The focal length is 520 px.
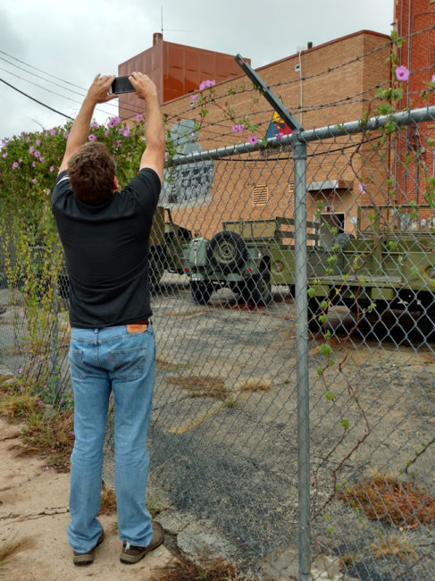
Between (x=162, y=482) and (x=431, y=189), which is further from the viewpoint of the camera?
(x=162, y=482)

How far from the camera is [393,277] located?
275 inches

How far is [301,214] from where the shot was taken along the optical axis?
2180 mm

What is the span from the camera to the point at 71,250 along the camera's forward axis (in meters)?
2.30

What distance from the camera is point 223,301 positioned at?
11438 millimetres

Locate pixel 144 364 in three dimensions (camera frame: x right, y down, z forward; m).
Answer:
(-0.32, 0.32, 2.30)

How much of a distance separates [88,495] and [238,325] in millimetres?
6716

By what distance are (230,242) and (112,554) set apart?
310 inches

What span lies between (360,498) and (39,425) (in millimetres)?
2382

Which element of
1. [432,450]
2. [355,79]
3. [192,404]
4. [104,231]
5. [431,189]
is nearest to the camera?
[431,189]

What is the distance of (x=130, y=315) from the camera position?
2.27m

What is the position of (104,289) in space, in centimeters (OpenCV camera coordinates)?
(-49, -1, 226)

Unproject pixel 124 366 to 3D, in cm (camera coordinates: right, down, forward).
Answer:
(-40, 33, 227)

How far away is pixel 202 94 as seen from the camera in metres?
2.89

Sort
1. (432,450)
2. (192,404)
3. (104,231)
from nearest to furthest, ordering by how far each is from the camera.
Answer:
(104,231), (432,450), (192,404)

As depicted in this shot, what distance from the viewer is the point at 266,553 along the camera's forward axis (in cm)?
244

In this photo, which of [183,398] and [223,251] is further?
[223,251]

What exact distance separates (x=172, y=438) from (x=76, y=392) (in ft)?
5.36

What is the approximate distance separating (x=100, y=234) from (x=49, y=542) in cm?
157

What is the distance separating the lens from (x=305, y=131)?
7.15 ft

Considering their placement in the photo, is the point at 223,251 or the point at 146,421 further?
the point at 223,251

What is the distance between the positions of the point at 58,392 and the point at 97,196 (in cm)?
273

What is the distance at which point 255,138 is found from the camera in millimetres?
2379
